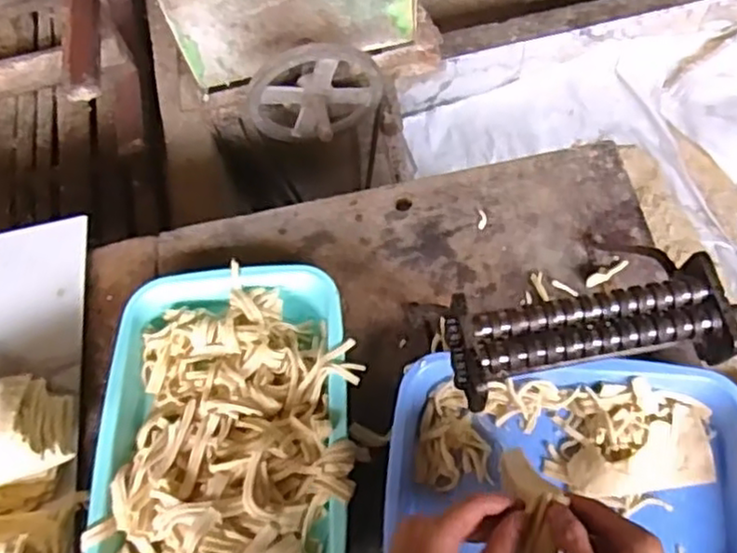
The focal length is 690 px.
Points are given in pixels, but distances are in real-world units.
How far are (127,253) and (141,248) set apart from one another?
18mm

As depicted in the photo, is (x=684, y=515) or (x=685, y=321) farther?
(x=684, y=515)

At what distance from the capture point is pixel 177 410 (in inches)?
26.80

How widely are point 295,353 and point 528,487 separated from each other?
25.5 centimetres

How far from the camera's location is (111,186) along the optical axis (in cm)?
124.6

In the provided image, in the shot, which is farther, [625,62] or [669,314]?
[625,62]

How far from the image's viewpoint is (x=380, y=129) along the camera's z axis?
1.19m

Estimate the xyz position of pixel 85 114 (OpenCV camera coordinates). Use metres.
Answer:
(-0.543, -0.315, 1.344)

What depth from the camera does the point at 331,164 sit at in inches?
47.67

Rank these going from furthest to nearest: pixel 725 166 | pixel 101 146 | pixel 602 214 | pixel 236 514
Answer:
pixel 725 166, pixel 101 146, pixel 602 214, pixel 236 514

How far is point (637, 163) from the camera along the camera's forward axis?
1.64 m

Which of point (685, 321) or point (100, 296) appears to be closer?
point (685, 321)

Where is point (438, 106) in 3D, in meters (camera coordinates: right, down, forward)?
(0.179, -0.433, 1.725)

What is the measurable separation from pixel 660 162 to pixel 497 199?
3.575 ft

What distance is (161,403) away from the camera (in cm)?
69.9

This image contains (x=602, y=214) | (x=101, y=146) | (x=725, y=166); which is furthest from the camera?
(x=725, y=166)

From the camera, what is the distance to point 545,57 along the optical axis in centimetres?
168.3

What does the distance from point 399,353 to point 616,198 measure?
0.29 meters

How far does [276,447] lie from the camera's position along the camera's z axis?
619mm

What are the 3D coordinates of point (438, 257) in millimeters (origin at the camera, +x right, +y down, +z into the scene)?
(76, -21, 739)

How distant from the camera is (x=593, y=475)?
618 mm

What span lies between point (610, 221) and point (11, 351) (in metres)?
0.63

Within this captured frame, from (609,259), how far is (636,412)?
16.0 centimetres
